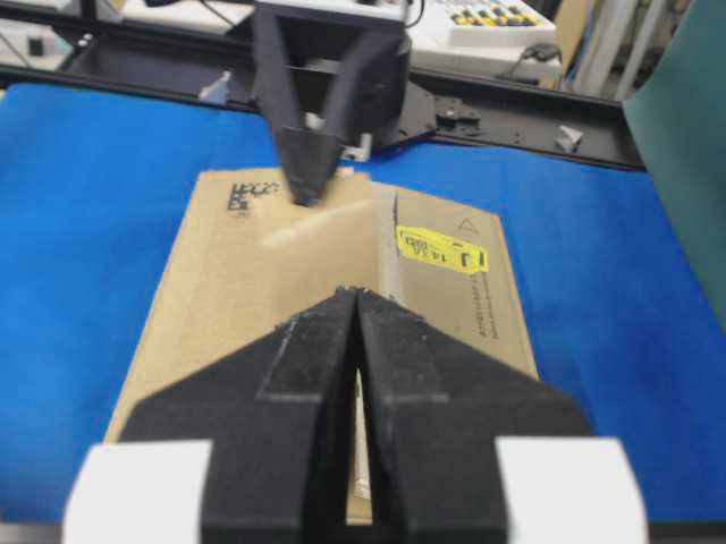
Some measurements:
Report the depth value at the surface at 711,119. Its depth is about 714 millimetres.
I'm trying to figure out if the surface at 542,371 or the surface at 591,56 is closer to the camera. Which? The surface at 542,371 is nearer.
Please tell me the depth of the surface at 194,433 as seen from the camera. The surface at 194,433 sits about 72 millimetres away.
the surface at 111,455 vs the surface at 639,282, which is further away My answer is the surface at 639,282.
